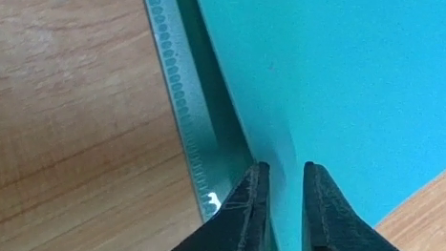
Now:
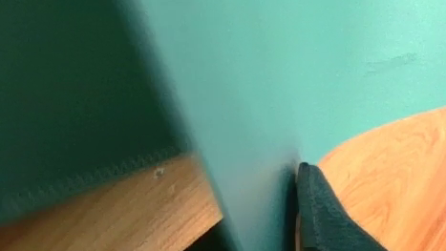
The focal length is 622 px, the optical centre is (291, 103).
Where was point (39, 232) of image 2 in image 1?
out of view
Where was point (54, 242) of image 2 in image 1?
out of view
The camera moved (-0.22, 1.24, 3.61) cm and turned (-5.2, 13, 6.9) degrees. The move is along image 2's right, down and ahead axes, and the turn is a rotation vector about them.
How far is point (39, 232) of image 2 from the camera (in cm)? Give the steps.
Same point in image 1: out of view, so can't triangulate
Depth ≈ 12.1 cm
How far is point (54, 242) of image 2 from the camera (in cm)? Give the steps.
Same point in image 1: out of view, so can't triangulate
Depth ≈ 12.4 cm
